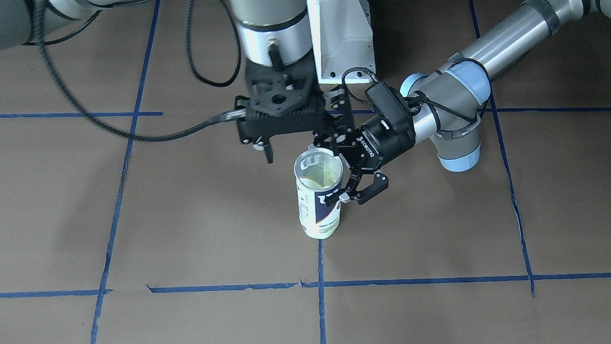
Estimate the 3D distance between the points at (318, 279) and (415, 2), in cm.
77.5
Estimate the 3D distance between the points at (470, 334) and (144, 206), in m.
0.669
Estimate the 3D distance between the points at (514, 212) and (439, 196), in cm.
15.7
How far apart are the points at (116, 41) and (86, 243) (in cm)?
51.8
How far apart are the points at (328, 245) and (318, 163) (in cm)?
18.3
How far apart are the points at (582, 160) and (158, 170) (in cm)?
89.7
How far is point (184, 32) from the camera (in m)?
1.069
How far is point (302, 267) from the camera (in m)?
0.844
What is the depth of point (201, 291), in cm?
81.7
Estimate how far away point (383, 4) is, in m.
1.138
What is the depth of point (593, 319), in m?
0.830
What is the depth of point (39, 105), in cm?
96.8
